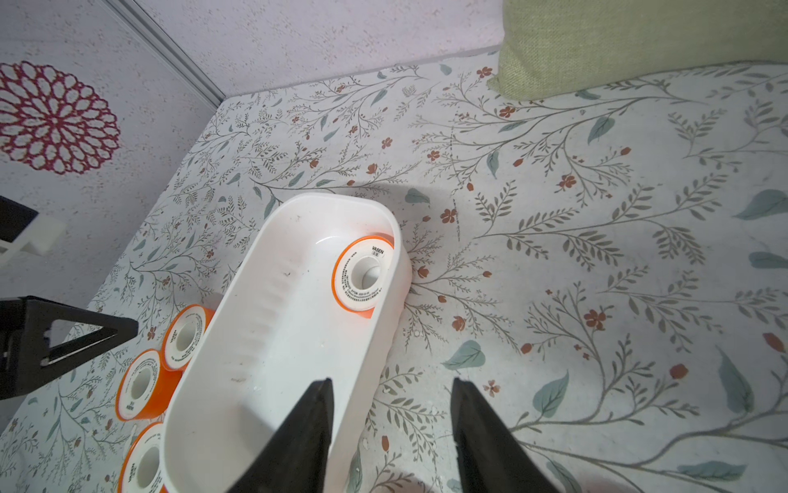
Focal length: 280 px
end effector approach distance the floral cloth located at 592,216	15.4 centimeters
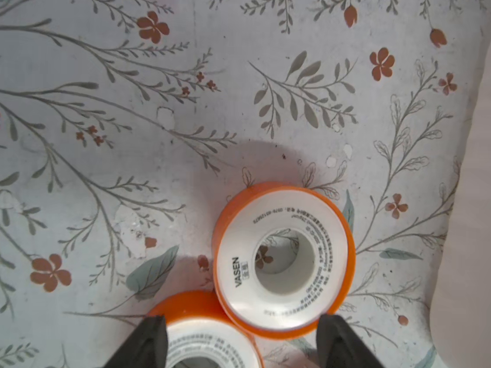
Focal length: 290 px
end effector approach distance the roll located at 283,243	6.7 centimeters
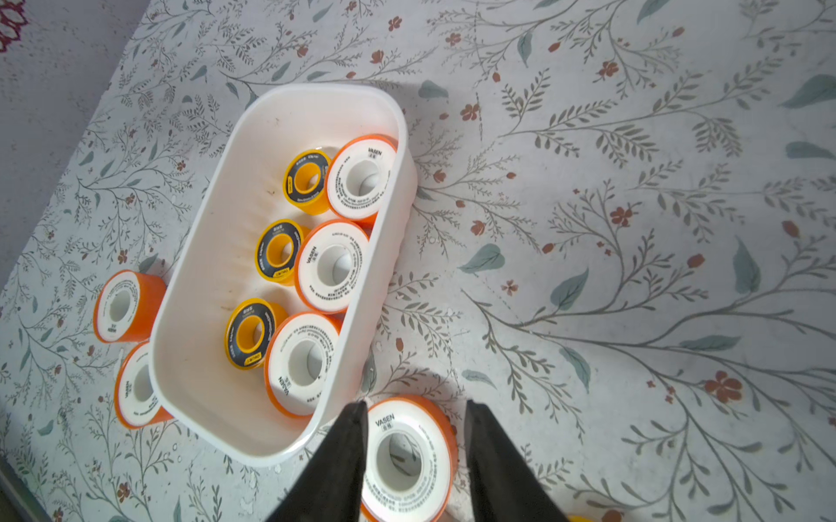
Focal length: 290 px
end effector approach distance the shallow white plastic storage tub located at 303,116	22.9 centimeters
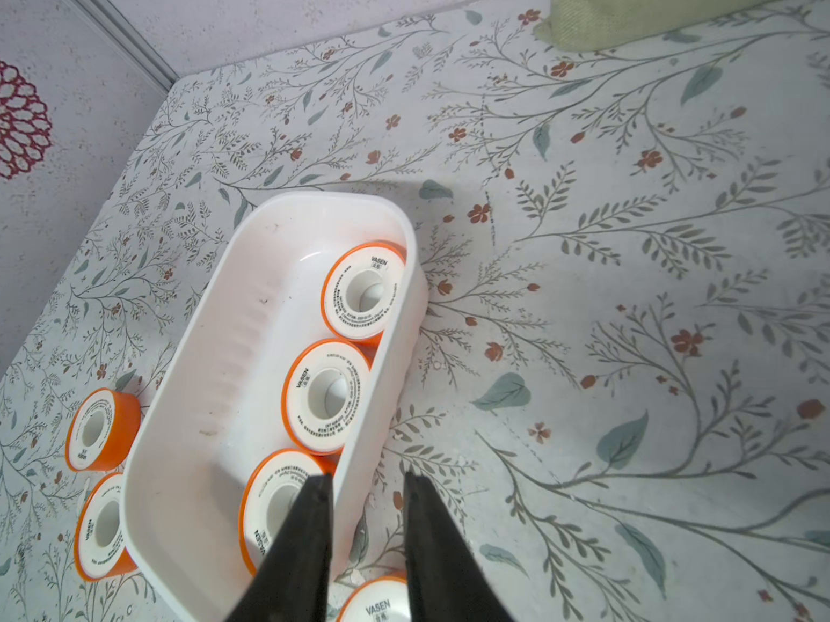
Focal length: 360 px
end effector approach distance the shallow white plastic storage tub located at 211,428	15.3 centimeters
